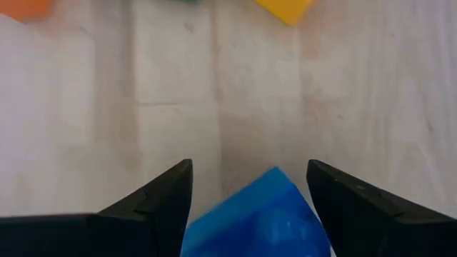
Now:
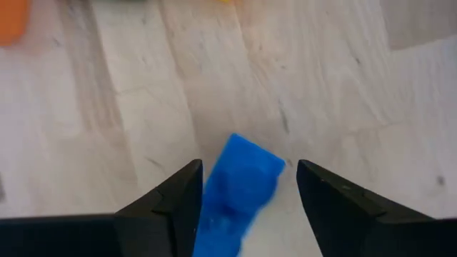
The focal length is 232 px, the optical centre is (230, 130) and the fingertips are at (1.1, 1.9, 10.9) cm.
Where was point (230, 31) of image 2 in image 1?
[287, 61]
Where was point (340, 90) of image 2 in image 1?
[401, 156]
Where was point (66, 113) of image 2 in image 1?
[76, 116]
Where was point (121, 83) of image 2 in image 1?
[147, 94]
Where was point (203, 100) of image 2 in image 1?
[238, 132]
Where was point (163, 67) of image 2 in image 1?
[199, 84]
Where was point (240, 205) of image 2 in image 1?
out of view
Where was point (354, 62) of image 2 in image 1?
[425, 129]
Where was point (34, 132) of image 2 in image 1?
[37, 131]
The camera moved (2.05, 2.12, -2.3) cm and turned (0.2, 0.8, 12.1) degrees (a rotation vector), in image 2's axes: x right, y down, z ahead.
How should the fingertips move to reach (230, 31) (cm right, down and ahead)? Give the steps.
In image 1: (287, 61)
Lens distortion: small
Without the rotation = (287, 61) rotated by (-0.2, -0.8, -12.1) degrees = (268, 52)
Shift in x = 268 − 230 = 38 px
Pixels from centre = 268 − 230 = 38 px
Depth = (focal length × move right − pixels from centre × move ahead) / shift = (232 × 2.05 − 38 × (-2.3)) / 38 = (475.6 − (-87.4)) / 38 = 563 / 38 = 14.8 cm
Right of the camera = (x − centre x) × depth / focal length = (230 − 230) × 14.8 / 232 = 0.0 cm
Down from the camera = (y − centre y) × depth / focal length = (31 − 130) × 14.8 / 232 = -6.3 cm
Offset = (right, down, depth) − fingertips = (0.0, -6.3, 14.8) − (1.1, 1.9, 10.9) = (-1.1, -8.2, 3.9) cm
Would closing now pinch that exact spot? no
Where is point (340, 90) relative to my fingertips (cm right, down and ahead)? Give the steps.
In image 1: (401, 156)
Lens distortion: small
Without the rotation = (401, 156) rotated by (-0.2, -0.8, -12.1) degrees = (398, 121)
Shift in x = 398 − 340 = 58 px
Pixels from centre = 398 − 230 = 168 px
Depth = (focal length × move right − pixels from centre × move ahead) / shift = (232 × 2.05 − 168 × (-2.3)) / 58 = (475.6 − (-386.4)) / 58 = 862 / 58 = 14.9 cm
Right of the camera = (x − centre x) × depth / focal length = (340 − 230) × 14.9 / 232 = 7.1 cm
Down from the camera = (y − centre y) × depth / focal length = (90 − 130) × 14.9 / 232 = -2.6 cm
Offset = (right, down, depth) − fingertips = (7.1, -2.6, 14.9) − (1.1, 1.9, 10.9) = (6.0, -4.5, 4.0) cm
Would closing now pinch that exact spot? no
